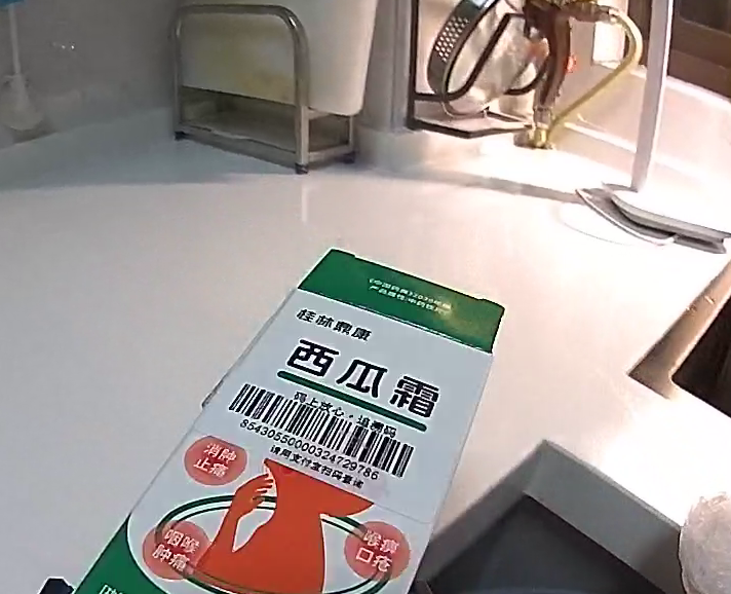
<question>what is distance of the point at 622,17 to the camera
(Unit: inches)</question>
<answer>27 inches</answer>
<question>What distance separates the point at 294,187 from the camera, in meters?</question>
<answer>0.58 meters</answer>
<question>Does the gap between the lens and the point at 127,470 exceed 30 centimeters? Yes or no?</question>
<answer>No</answer>
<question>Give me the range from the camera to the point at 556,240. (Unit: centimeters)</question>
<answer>53 centimeters</answer>
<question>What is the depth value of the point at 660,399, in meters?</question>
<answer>0.34 meters</answer>
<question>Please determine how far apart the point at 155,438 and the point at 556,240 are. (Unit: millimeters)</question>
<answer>390 millimeters</answer>
